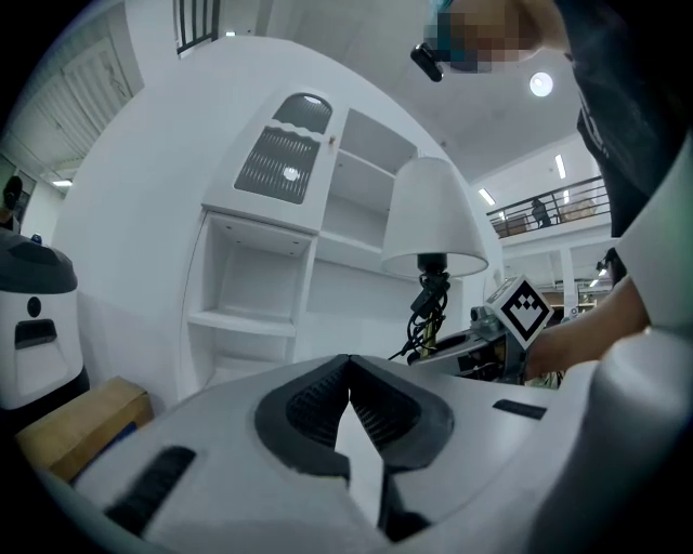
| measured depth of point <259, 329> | 328 mm |
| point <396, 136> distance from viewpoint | 627 mm |
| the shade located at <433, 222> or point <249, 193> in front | the shade located at <433, 222> |
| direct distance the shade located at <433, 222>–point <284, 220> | 315 mm |
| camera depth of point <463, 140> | 2953 mm |
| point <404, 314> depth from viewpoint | 804 mm |
